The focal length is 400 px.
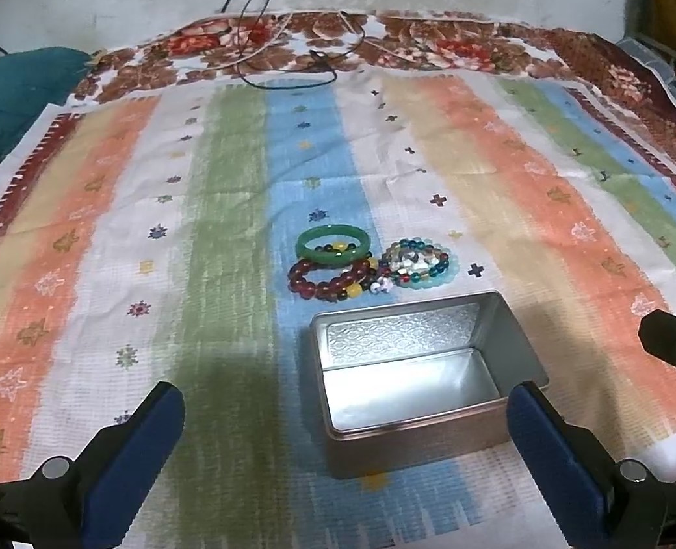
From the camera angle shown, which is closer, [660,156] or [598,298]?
[598,298]

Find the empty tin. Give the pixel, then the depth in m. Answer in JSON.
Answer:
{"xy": [426, 368], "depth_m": 0.307}

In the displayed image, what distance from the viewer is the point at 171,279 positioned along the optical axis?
37.1 cm

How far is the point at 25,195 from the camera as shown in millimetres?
487

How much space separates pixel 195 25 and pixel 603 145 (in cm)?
101.9

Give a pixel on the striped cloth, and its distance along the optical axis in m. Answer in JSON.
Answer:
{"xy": [78, 270], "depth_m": 0.376}

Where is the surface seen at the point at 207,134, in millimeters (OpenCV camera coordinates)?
(-207, -221, 581)

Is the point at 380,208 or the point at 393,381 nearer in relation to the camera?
the point at 393,381

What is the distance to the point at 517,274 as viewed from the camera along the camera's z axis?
1.245 feet

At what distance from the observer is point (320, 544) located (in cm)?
20.4

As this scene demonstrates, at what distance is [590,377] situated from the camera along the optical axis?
287 millimetres

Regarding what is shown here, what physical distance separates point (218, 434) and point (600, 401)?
0.303 m

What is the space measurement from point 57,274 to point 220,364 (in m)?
0.244

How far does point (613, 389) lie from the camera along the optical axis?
0.900ft

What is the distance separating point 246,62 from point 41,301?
0.696 metres

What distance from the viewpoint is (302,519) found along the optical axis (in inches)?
8.56

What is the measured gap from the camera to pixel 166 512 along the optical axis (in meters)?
0.215

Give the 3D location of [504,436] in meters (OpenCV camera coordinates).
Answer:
(0.116, 0.113, 0.245)

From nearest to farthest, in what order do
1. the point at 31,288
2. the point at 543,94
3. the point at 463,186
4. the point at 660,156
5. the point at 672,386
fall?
the point at 672,386 → the point at 31,288 → the point at 463,186 → the point at 660,156 → the point at 543,94
